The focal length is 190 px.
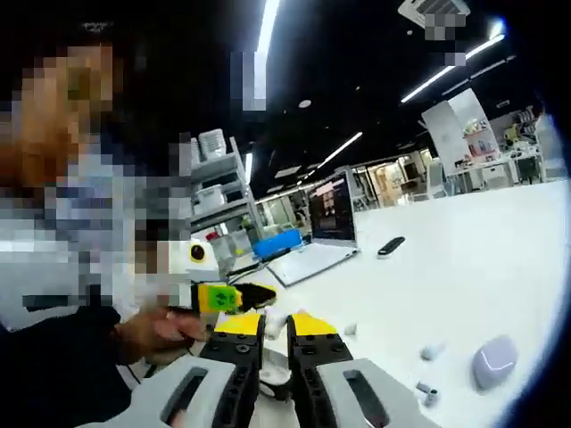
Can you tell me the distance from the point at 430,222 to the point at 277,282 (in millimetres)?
569

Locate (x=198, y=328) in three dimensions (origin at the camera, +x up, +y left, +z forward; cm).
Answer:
(-11.2, 8.7, 16.9)

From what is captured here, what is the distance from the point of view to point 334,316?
27.8 cm

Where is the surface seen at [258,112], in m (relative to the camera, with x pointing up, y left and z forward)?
(1.881, 0.336, 2.714)

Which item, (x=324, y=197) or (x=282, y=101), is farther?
(x=282, y=101)

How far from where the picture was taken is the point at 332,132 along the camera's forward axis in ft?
13.05

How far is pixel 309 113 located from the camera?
3.06m

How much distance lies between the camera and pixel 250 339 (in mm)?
74

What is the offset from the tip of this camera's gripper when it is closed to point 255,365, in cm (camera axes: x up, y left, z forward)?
(0.0, 2.0, -6.8)

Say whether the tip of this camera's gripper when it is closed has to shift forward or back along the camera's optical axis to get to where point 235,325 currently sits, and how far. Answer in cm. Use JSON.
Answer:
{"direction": "back", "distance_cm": 4.2}

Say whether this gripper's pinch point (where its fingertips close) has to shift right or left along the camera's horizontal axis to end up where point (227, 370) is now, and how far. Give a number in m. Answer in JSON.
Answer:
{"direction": "left", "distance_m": 0.030}

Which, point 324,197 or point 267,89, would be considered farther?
point 267,89

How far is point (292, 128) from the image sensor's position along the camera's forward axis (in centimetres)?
348.8

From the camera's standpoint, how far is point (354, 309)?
272 mm

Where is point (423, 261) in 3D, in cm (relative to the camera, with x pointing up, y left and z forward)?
(-7.6, -30.4, 30.4)

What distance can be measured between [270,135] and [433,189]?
311.9 cm

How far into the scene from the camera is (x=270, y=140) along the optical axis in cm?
374.4

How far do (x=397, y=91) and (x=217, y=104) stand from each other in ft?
11.21

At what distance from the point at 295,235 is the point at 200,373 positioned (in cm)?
103.2

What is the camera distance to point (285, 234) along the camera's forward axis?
3.556ft

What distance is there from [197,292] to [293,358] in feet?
0.43

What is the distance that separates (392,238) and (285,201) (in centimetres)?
548.2

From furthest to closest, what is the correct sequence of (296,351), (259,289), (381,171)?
(381,171) > (259,289) > (296,351)

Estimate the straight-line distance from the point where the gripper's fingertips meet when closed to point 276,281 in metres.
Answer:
0.46

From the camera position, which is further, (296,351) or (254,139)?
(254,139)

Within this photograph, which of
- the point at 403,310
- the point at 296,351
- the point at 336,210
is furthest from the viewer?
the point at 336,210

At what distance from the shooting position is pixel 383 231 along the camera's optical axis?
2.174 ft
